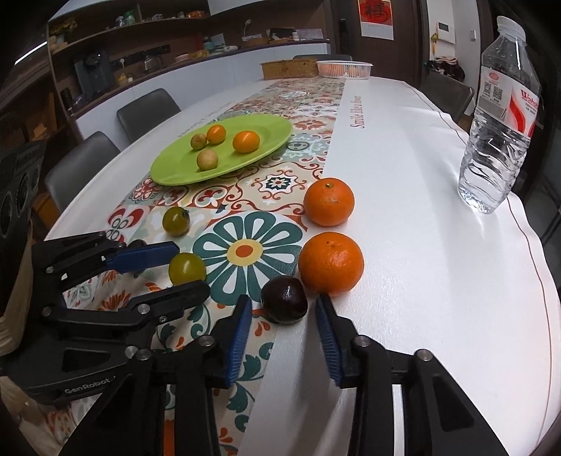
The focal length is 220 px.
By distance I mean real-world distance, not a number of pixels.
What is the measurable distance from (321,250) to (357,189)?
0.361ft

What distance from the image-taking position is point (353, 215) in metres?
0.177

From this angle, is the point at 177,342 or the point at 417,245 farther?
the point at 417,245

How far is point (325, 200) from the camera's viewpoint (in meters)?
0.153

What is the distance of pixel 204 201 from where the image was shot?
0.216 meters

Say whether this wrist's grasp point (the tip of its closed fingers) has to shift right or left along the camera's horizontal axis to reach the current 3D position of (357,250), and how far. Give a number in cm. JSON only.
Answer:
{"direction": "right", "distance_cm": 4.1}

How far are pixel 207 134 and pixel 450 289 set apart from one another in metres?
0.357

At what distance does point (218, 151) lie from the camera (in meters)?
0.288

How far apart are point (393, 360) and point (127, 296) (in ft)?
0.655

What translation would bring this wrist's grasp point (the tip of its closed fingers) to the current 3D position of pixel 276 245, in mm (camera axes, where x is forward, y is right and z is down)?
(36, -7, -34)

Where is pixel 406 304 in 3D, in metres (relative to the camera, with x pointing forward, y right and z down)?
(0.121, 0.081, 0.041)

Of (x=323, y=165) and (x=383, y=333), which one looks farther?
(x=323, y=165)

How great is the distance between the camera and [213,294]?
14.5cm

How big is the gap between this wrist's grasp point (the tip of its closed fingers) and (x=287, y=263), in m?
0.032

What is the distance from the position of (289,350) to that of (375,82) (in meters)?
0.974

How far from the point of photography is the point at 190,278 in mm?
136

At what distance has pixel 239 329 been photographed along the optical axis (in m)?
0.089

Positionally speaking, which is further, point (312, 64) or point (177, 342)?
point (312, 64)

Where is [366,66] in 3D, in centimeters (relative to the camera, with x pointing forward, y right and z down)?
(64.5, 35.2, -74.6)

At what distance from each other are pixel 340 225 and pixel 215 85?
182.6 centimetres

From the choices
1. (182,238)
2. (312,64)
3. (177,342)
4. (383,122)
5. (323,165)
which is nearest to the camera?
(177,342)

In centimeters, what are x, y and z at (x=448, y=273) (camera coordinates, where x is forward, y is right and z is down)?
(12.8, 12.5, 2.4)

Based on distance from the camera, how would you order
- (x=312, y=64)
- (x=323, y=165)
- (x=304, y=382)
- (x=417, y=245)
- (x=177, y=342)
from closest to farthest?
(x=304, y=382), (x=177, y=342), (x=417, y=245), (x=323, y=165), (x=312, y=64)

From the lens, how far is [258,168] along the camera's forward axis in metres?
0.244

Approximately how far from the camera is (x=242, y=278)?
151mm

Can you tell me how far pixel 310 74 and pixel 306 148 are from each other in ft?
2.617

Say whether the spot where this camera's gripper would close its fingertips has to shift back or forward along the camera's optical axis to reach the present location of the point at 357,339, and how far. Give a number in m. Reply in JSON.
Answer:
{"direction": "back", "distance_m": 0.053}
